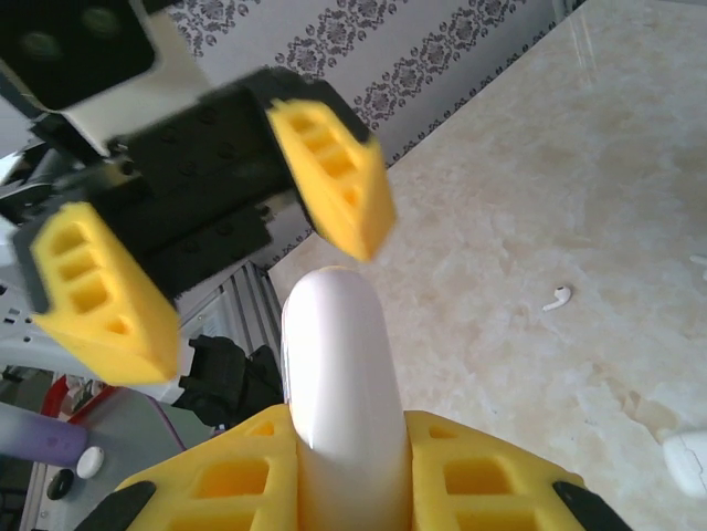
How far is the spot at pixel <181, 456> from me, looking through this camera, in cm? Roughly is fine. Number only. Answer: 7
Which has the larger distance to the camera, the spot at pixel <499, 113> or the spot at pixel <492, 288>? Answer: spot at pixel <499, 113>
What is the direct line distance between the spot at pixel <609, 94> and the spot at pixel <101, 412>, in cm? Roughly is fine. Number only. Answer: 100
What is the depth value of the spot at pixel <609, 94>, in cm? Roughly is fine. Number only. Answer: 56
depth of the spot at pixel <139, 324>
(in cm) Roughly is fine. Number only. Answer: 12
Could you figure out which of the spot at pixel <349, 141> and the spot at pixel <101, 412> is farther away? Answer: spot at pixel <101, 412>
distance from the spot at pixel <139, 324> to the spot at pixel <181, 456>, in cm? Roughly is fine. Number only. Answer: 6
